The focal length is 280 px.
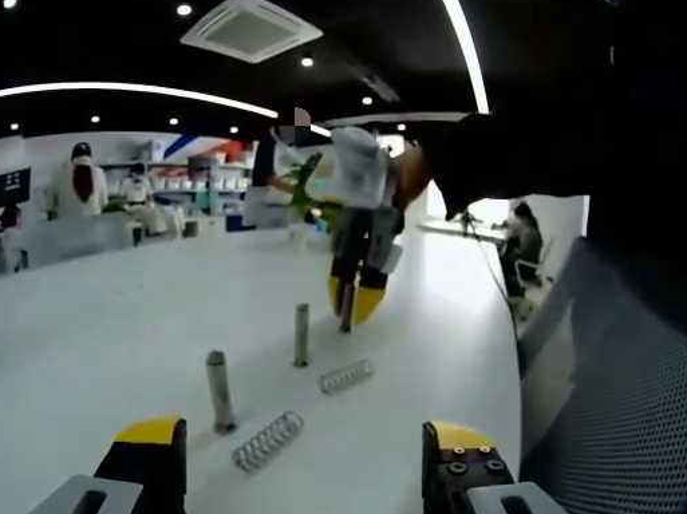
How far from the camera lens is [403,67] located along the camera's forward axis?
2.965 m

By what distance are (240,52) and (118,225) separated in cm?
235.2

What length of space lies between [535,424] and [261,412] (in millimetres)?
248

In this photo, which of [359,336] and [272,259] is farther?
[272,259]

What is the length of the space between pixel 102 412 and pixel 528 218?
399.7 cm

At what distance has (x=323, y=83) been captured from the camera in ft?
11.539

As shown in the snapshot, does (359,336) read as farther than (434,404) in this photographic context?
Yes

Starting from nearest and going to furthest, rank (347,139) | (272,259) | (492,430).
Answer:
(492,430) → (347,139) → (272,259)

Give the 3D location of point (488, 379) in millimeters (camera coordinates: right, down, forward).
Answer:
(146, 114, 234)

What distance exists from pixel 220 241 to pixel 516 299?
10.933ft

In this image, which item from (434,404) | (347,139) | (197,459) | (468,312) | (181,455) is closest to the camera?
(181,455)

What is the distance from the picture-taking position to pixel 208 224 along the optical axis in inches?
118.99

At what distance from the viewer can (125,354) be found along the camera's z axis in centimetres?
21.5

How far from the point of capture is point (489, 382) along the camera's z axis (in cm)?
22.8

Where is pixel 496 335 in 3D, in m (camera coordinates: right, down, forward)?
(0.211, 0.099, 0.337)

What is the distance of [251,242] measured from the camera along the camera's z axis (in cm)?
102.7

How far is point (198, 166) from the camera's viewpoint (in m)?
3.805

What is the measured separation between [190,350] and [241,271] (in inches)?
13.97

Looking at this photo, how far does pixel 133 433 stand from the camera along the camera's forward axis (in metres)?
0.066

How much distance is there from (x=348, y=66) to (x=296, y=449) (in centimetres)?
387.6

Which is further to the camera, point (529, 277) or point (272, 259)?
point (529, 277)

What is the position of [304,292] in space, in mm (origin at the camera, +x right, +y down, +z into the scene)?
(-64, 59, 466)

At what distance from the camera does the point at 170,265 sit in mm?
612
